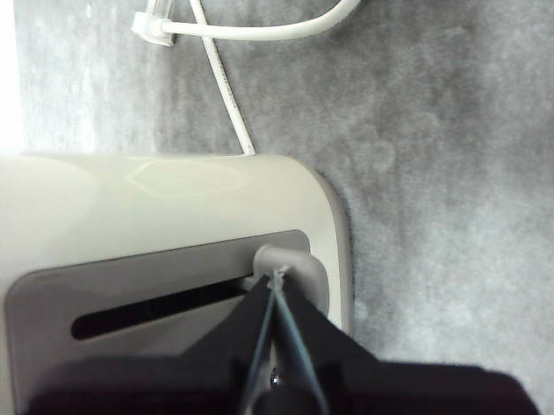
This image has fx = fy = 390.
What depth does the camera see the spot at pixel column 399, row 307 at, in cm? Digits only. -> 19.2
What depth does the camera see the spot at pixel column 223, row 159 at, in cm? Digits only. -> 17.9
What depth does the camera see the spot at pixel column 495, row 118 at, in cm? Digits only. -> 15.5
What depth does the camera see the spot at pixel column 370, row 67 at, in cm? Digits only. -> 19.3
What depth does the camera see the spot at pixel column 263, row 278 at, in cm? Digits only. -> 12.3
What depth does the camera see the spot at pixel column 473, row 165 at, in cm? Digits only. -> 16.2
